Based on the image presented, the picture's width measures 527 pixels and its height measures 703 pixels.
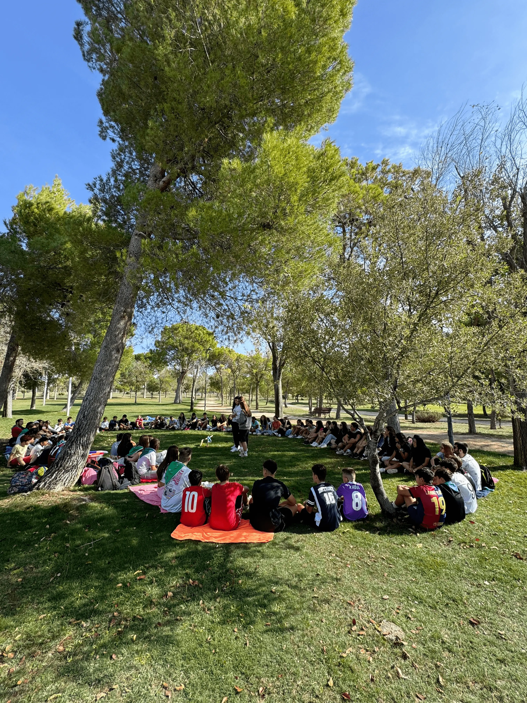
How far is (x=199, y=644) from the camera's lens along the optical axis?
3369mm

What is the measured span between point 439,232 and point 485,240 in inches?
115

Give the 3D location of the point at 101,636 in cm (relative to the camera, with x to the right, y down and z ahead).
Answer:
(-180, 316, 346)

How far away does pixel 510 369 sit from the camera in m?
6.71

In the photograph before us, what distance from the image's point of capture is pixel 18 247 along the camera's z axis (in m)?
12.4

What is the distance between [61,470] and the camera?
721cm

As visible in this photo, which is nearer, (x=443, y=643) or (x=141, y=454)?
(x=443, y=643)

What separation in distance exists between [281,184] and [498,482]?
983 centimetres

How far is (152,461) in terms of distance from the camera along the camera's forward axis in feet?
29.0

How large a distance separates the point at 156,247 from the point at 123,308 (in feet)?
5.94

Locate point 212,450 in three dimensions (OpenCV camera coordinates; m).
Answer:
(-1.99, 3.84, 12.07)

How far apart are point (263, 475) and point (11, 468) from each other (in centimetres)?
791

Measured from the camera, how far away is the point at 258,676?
3045 mm

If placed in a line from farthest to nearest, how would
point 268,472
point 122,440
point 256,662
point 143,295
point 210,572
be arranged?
point 122,440 → point 143,295 → point 268,472 → point 210,572 → point 256,662

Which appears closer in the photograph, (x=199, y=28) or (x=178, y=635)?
(x=178, y=635)

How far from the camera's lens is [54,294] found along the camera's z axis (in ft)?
42.8

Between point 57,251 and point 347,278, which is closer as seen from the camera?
point 347,278

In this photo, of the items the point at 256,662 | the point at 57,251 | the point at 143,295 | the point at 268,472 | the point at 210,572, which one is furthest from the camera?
the point at 57,251

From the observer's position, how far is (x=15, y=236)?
13.2 m

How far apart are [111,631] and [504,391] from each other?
9.67 m

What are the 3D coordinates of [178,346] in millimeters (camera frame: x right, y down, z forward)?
(-9637, -623, 35375)

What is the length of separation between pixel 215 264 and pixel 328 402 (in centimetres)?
463

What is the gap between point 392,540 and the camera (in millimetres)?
5605
